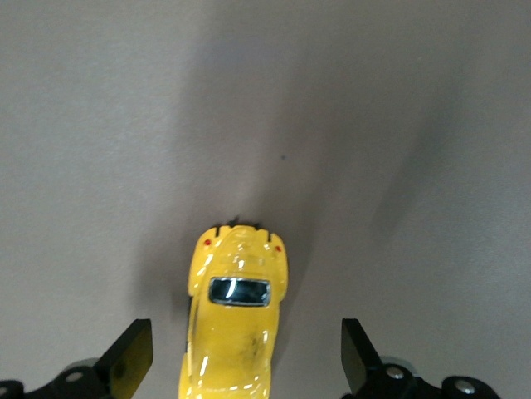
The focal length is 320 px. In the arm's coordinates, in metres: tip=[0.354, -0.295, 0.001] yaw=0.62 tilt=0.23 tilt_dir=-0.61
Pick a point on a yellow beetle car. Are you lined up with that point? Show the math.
Yellow beetle car: at (238, 269)
Spot straight below the gripper: (247, 324)
Offset right in the image ≈ -0.004 m
Offset up in the image ≈ 0.040 m
Image right, in the arm's axes = (cos(yaw), sin(yaw)) = (cos(0.62), sin(0.62)) = (0.814, 0.581)
Image up, in the arm's axes = (-sin(yaw), cos(yaw)) = (-0.581, 0.814)
Move = offset right × image right + offset up × image up = -0.004 × (0.814, 0.581) + 0.040 × (-0.581, 0.814) = (-0.026, 0.030) m
Goal = tip + move = (0.354, -0.295) + (-0.026, 0.030) = (0.328, -0.265) m
Length of the move = √((-0.026)² + 0.030²) = 0.040 m
Lined up (within 0.02 m)? 0.040 ≥ 0.02, so no
